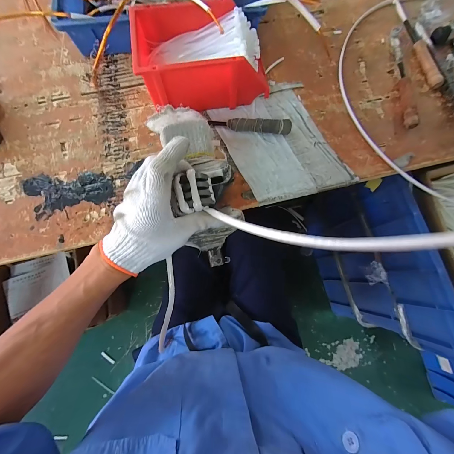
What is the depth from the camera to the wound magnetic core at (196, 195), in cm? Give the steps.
Opposite edges: (191, 168), (191, 213)
Physical size parallel to the image plane ~ 5.7 cm
Apparent size = 213 - 168 = 45 px
Focal length ~ 220 px
Distance from the camera = focal length * physical size / apparent size = 220 * 5.7 / 45 = 27.9 cm
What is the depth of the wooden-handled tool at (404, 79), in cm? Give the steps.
Opposite edges: (392, 30), (412, 128)
Physical size parallel to the image plane ~ 23.0 cm
Apparent size = sqrt((412 - 392)**2 + (128 - 30)**2) = 100 px
Distance from the camera = focal length * physical size / apparent size = 220 * 23.0 / 100 = 50.6 cm
